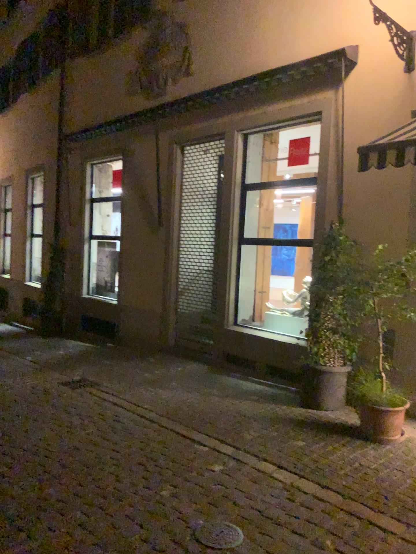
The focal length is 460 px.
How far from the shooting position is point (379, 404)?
4203mm

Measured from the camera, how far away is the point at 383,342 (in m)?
4.53

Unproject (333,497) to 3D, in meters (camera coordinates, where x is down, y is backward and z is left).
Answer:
(1.66, -3.38, -0.92)

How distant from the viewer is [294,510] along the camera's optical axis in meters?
3.19

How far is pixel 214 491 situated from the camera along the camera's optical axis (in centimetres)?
341

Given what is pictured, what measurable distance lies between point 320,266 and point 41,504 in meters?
3.20

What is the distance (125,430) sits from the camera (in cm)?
452

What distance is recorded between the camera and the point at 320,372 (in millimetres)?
4668

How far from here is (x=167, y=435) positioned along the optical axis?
4.45m

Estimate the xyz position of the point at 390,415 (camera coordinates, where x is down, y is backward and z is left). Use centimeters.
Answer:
(134, -427, -169)

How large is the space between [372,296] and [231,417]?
190 cm

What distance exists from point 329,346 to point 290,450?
1.01m

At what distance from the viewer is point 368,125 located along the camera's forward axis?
4.19 m

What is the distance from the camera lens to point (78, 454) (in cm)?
393

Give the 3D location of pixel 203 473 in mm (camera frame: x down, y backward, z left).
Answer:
(1618, -3686, 28)

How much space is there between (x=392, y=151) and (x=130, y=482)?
3.42m
